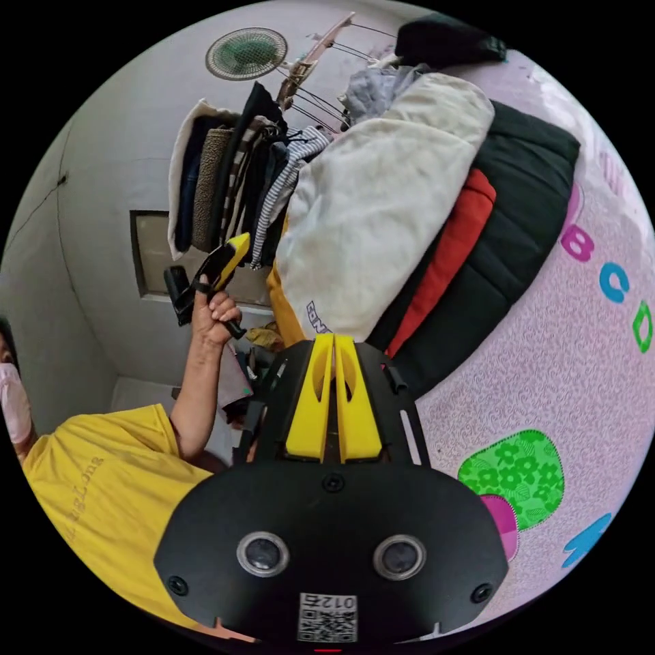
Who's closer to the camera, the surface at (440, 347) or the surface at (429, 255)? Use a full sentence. Between the surface at (440, 347) and the surface at (429, 255), the one closer to the camera is the surface at (429, 255).
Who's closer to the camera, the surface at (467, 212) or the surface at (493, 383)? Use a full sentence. Between the surface at (467, 212) and the surface at (493, 383), the one closer to the camera is the surface at (467, 212).
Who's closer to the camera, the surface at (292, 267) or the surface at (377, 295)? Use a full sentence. Between the surface at (292, 267) and the surface at (377, 295), the one closer to the camera is the surface at (377, 295).
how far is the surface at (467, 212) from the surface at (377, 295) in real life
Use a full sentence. Between the surface at (377, 295) and the surface at (467, 212), the distance is 12.9 centimetres.
